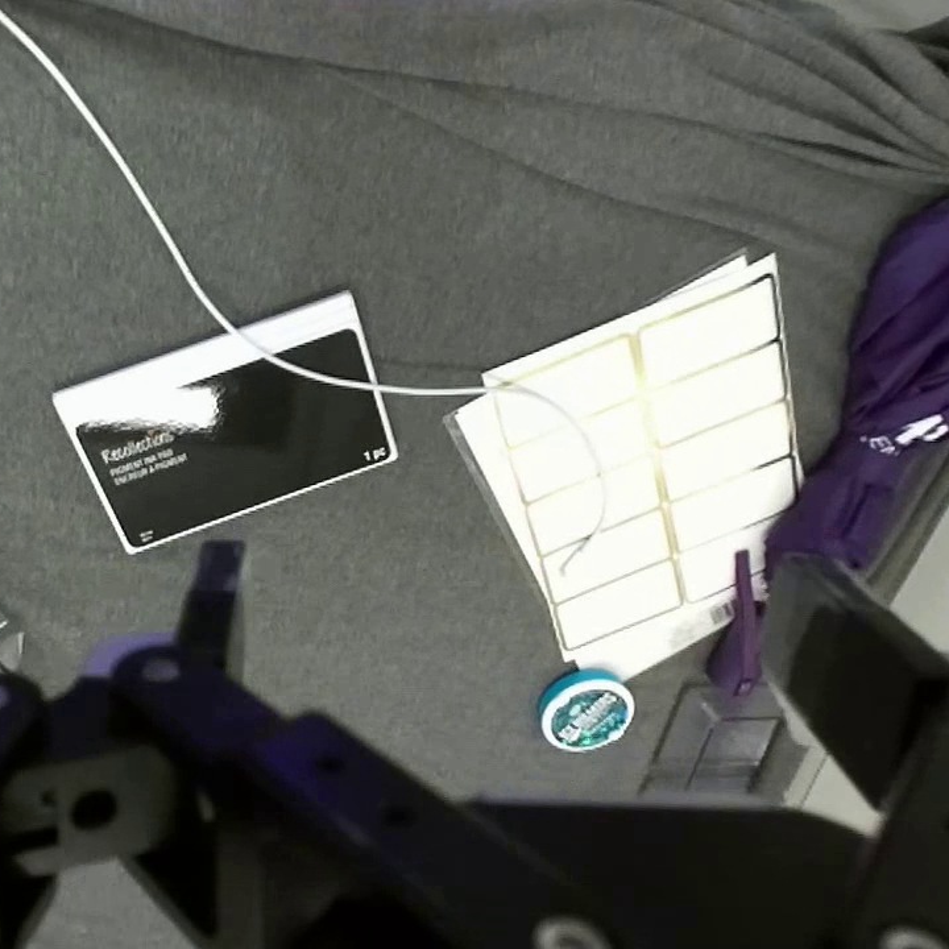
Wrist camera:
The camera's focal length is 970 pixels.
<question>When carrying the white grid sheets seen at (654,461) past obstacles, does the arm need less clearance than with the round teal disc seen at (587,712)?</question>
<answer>no</answer>
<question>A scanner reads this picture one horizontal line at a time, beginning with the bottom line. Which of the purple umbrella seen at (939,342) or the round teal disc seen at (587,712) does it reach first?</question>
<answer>the round teal disc</answer>
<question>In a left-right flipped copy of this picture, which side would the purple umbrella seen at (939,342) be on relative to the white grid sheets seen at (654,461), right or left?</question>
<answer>left</answer>
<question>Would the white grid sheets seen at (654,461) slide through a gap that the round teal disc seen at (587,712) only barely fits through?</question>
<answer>no</answer>
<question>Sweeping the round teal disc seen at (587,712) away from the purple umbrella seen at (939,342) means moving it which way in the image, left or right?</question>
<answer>left</answer>
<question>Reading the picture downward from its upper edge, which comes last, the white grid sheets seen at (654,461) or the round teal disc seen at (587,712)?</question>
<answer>the round teal disc</answer>
